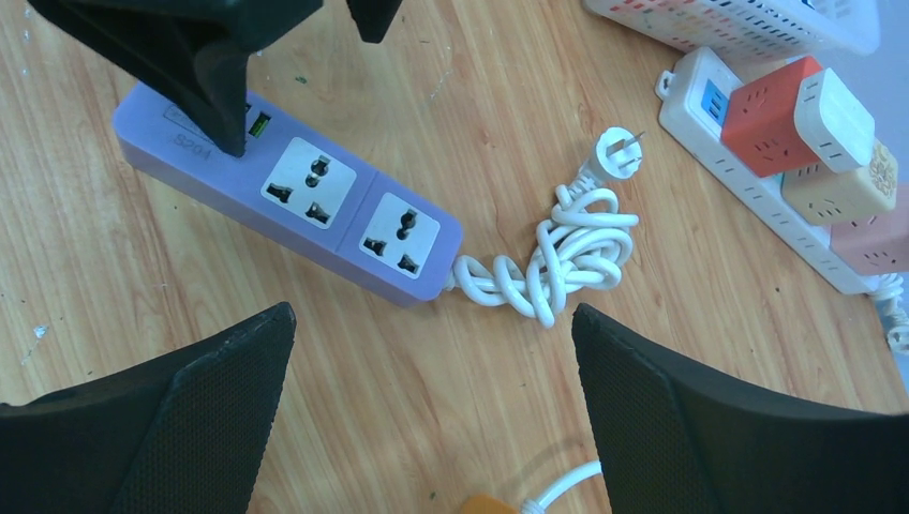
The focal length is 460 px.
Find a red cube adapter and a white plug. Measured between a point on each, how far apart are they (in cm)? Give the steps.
Red cube adapter: at (762, 139), depth ≈ 35.5 cm
White plug: at (610, 165), depth ≈ 29.4 cm
Offset in the image plane ≈ 14.4 cm
Depth offset = 35.5 - 29.4 = 6.1 cm
Straight-line distance = sqrt(offset in the image plane^2 + depth offset^2) = sqrt(14.4^2 + 6.1^2) = 15.6 cm
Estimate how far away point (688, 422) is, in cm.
7.7
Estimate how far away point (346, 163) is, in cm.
22.2
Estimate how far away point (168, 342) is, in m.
0.20
